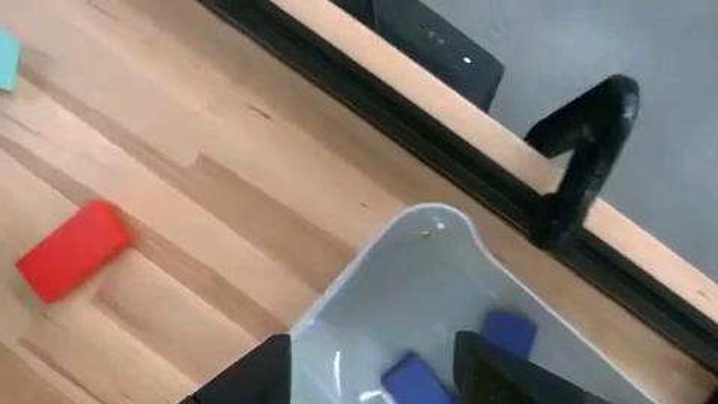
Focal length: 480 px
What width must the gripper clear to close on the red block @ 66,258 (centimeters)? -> 3.3 centimeters
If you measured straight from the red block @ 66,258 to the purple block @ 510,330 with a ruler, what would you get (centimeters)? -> 26.0 centimeters
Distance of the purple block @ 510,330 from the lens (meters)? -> 0.277 meters
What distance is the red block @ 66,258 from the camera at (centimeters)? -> 27.9 centimeters
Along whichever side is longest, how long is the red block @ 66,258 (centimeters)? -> 6.4 centimeters
